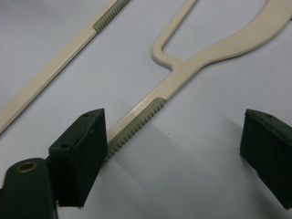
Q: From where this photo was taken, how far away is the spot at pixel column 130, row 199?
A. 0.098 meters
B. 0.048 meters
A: A
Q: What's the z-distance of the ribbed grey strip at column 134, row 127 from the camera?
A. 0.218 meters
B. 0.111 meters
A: B
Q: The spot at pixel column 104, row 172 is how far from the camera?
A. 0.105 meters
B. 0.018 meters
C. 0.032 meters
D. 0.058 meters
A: A
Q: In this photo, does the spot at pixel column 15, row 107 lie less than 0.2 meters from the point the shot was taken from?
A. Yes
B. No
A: A
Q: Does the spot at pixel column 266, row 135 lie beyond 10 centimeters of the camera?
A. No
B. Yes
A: A
